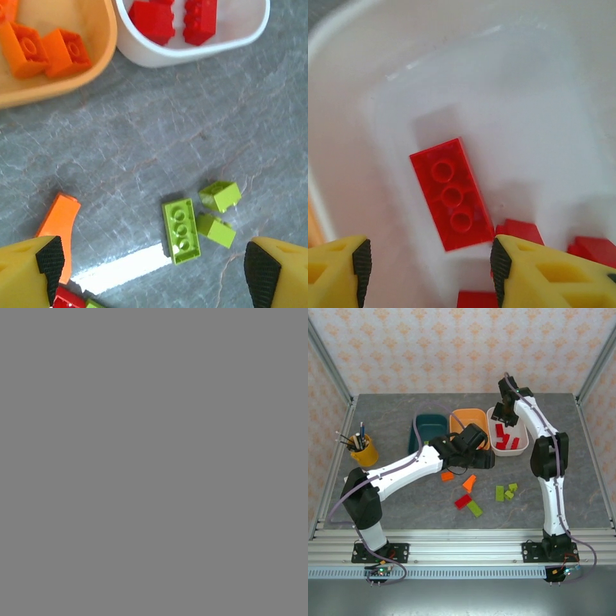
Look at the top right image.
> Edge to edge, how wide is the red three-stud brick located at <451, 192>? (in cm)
The width of the red three-stud brick located at <451, 192> is 3.2 cm.
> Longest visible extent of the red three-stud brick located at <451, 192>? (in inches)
Physically, the red three-stud brick located at <451, 192> is about 2.5 in in length.
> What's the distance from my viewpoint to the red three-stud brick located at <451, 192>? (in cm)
The distance from the camera to the red three-stud brick located at <451, 192> is 15.3 cm.
